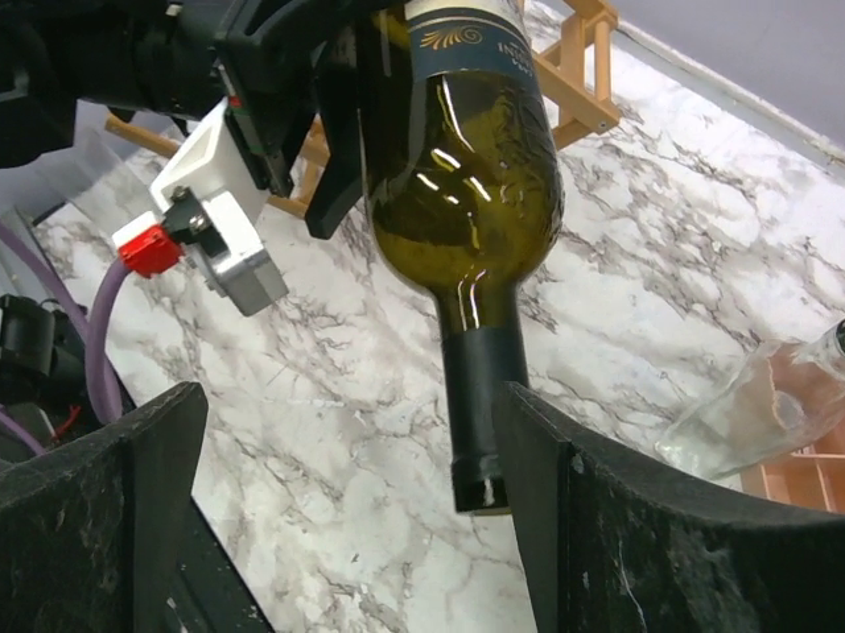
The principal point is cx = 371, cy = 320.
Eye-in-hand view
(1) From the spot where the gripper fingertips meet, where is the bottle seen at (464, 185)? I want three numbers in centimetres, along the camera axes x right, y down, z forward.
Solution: (3.6, -6.4, 4.1)
